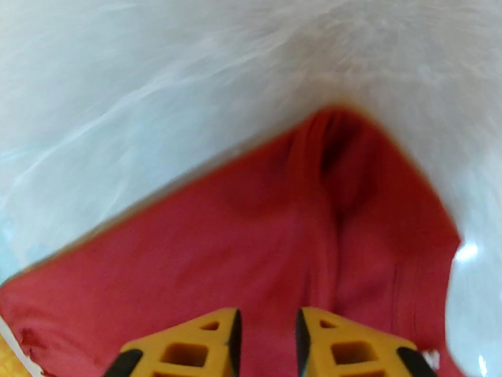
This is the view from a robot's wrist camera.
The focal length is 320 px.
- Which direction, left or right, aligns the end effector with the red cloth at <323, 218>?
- right
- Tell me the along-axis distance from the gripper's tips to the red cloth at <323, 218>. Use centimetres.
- roughly 3.9 centimeters
